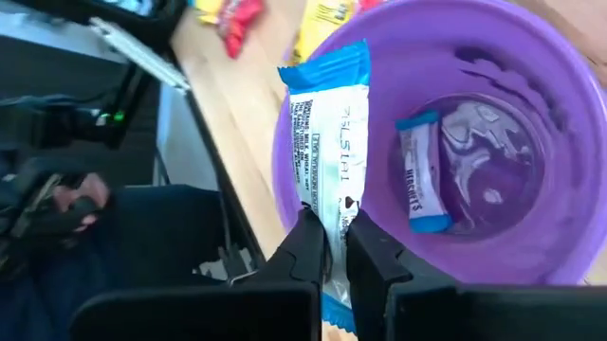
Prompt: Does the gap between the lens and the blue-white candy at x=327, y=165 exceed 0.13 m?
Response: No.

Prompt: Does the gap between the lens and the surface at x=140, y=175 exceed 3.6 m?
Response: No.

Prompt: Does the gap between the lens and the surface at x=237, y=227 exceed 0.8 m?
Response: No.

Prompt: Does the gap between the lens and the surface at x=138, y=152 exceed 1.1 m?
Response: Yes.

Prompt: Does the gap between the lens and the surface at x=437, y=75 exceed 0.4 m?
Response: No.

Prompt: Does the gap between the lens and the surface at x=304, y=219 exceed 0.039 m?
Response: Yes.

